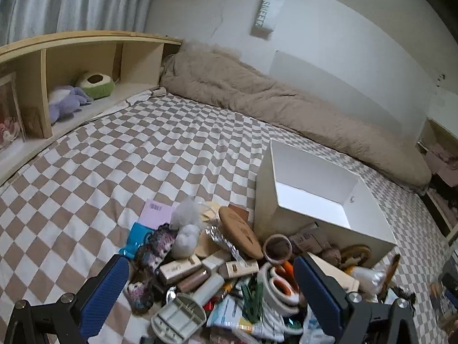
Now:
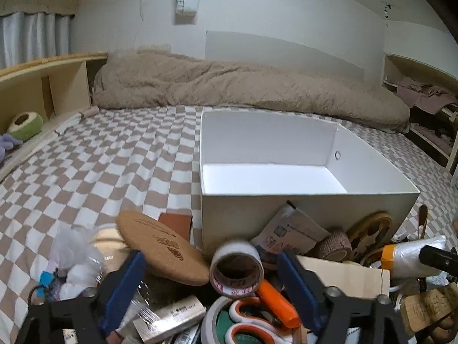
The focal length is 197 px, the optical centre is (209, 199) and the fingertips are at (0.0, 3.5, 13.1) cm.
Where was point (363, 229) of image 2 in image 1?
[351, 252]
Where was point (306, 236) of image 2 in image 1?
[318, 244]
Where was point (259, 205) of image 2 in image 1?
[300, 219]
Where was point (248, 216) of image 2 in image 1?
[294, 223]
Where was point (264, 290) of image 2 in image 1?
[287, 265]
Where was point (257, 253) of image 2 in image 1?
[291, 244]
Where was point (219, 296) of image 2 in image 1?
[264, 263]
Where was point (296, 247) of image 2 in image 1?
[311, 248]
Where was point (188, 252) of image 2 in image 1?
[254, 239]
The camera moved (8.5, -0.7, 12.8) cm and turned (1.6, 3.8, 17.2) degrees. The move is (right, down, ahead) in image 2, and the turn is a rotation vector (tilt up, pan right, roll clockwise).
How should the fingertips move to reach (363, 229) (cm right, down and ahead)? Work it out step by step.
Same point in image 1: (351, 252)
Lens distortion: too large to triangulate
Estimated depth ~ 16.5 cm
Right of the camera ~ 17.1 cm
Down from the camera ~ 3.3 cm
From the fingertips = (right, down, depth) - fingertips = (17.1, 3.3, 16.5) - (0.0, 3.5, 13.1) = (17.1, -0.2, 3.4) cm
Would closing now pinch that exact spot? no
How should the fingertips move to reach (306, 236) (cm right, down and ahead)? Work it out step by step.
Same point in image 1: (318, 244)
Lens distortion: too large to triangulate
Estimated depth ~ 16.0 cm
Right of the camera ~ 8.8 cm
Down from the camera ~ 3.3 cm
From the fingertips = (right, down, depth) - fingertips = (8.8, 3.3, 16.0) - (0.0, 3.5, 13.1) = (8.8, -0.2, 2.9) cm
Would closing now pinch that exact spot? no
